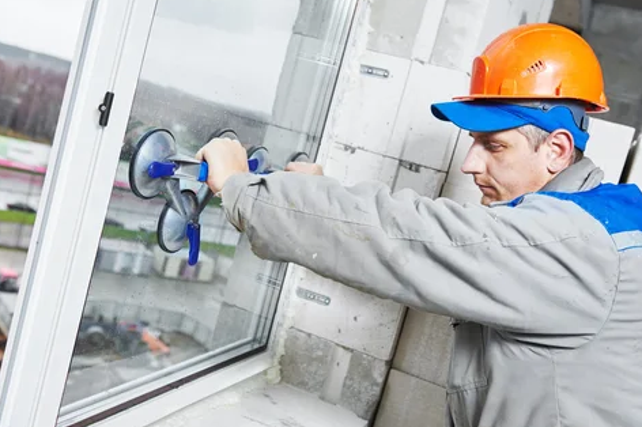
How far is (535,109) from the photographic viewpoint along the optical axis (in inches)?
47.4

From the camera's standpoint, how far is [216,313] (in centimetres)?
167

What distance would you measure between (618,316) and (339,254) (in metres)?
0.55

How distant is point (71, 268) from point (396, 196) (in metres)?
0.62

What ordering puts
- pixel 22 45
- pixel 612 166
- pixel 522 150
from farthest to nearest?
pixel 612 166, pixel 522 150, pixel 22 45

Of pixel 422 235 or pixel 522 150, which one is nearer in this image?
pixel 422 235

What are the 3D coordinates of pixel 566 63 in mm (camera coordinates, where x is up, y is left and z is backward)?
(339, -553, -1237)

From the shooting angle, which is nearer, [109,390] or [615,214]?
[615,214]

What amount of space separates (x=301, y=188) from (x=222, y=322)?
33.3 inches

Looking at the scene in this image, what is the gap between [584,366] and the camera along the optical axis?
1057 millimetres

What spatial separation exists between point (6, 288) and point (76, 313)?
132 millimetres

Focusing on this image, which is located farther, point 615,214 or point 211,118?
point 211,118

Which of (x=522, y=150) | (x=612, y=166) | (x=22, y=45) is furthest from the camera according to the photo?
(x=612, y=166)

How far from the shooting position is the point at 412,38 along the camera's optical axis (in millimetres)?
1741

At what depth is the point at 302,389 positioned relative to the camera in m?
1.87

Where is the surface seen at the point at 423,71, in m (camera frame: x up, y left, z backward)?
(0.44, -0.32, -1.72)

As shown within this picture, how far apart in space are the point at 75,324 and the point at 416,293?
66 cm

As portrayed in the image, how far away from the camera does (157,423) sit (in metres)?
1.40

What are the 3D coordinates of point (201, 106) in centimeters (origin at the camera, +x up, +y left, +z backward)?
(25, 28, -132)

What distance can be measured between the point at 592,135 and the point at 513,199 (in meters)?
0.61

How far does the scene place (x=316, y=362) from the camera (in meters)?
1.86

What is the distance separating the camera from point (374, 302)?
5.88ft

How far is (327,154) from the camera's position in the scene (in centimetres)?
184
